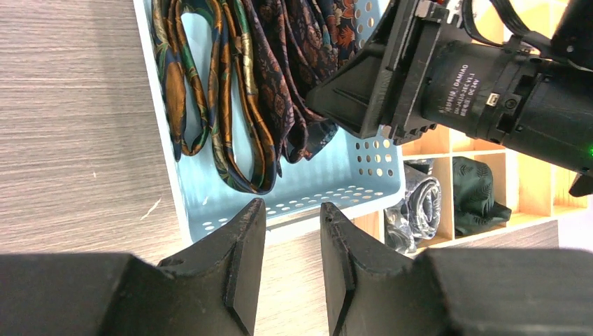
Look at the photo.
To remove the fabric located at (x=480, y=213) from the shot by discarding one half, right or left, which half goes?
right

Suppose a fan blew on the fabric located at (x=480, y=213) from the side that faces away from the centre of the picture. Which way would it get pushed, left or right?
left

